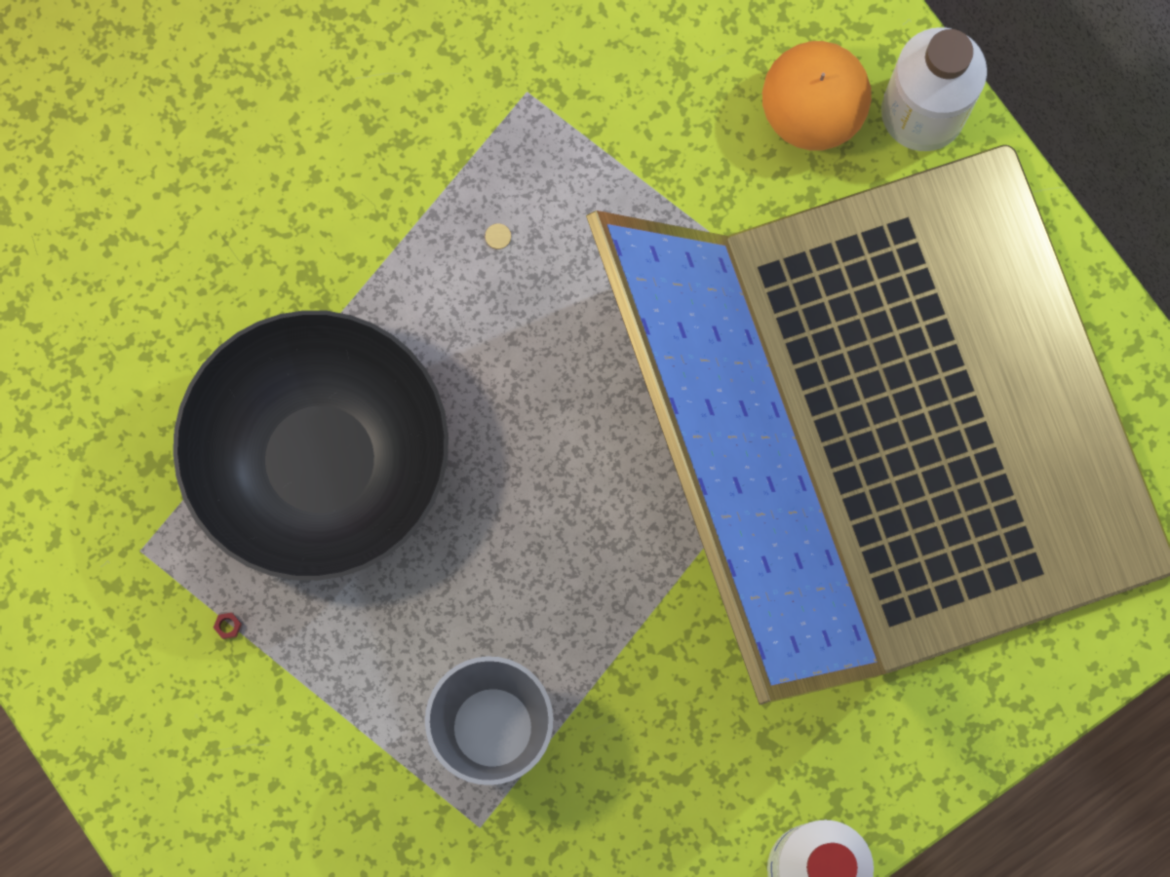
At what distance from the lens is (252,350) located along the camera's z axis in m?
1.603

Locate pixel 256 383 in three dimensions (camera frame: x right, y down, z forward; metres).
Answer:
(-0.223, -0.037, 1.620)

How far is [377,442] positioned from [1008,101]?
0.771 metres

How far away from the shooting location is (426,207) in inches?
65.53

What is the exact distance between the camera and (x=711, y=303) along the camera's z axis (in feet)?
5.175

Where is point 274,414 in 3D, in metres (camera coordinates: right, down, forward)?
(-0.212, -0.016, 1.631)

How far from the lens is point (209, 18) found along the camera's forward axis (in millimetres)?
1689

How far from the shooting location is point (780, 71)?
1.623 metres

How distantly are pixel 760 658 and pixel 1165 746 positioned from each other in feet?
3.202

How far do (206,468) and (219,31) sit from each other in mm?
320

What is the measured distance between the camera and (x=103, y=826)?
158.4 cm

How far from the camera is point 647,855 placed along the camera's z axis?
5.193ft

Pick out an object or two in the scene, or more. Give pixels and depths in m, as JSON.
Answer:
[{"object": "nut", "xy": [234, 630], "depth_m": 1.600}, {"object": "bowl", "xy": [310, 445], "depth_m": 1.628}]

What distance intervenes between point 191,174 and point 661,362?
401 mm

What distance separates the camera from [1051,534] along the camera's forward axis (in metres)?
1.612
